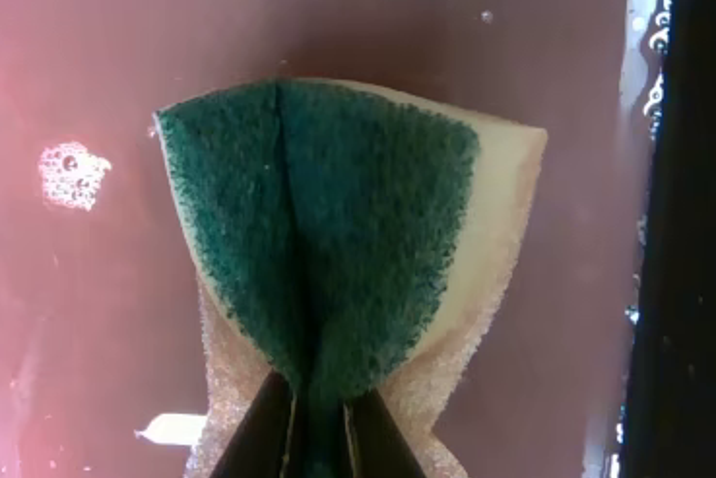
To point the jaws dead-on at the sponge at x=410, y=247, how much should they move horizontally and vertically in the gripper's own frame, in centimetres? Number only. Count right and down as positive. +1.4, -2.3
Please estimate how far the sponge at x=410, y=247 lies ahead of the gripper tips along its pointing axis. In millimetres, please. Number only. 7
